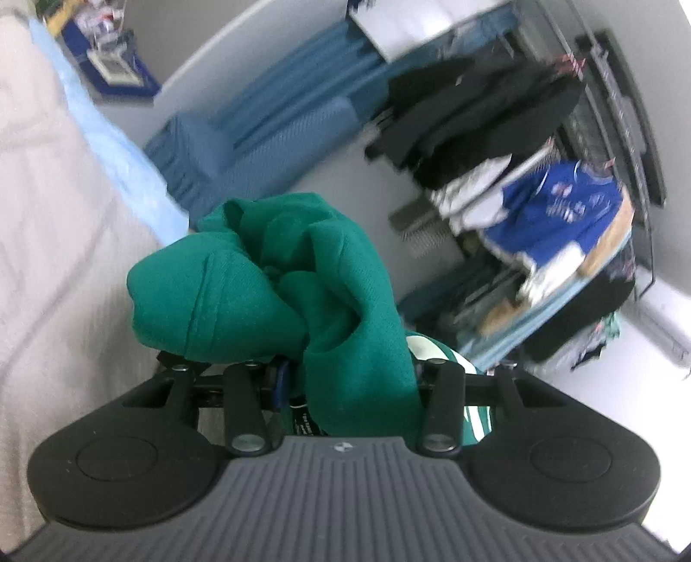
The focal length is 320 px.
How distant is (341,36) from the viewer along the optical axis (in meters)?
1.480

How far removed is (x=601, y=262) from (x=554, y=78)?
874mm

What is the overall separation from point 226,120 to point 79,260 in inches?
61.83

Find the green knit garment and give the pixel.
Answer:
[276, 285]

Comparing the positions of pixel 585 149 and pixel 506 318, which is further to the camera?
pixel 585 149

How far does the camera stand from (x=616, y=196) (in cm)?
102.1

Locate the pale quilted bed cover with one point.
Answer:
(56, 241)

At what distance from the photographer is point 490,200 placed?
1351mm

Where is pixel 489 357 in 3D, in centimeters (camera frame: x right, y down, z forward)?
(62.5, 36.5, 132.9)

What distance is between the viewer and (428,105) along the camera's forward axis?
97.6cm

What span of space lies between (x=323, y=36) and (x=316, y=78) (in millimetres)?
264

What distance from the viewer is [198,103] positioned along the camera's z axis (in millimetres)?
1199

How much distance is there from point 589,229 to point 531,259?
0.999ft

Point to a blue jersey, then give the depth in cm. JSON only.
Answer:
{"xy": [561, 207], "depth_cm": 115.3}

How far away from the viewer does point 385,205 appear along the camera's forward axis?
1.933 m

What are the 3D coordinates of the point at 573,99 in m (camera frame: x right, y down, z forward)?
(0.794, -0.622, 0.821)

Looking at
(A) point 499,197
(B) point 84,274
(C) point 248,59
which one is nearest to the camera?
(B) point 84,274

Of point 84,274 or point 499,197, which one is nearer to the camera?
point 84,274

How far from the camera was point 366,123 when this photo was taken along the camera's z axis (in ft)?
5.240

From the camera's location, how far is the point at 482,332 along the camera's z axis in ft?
4.448
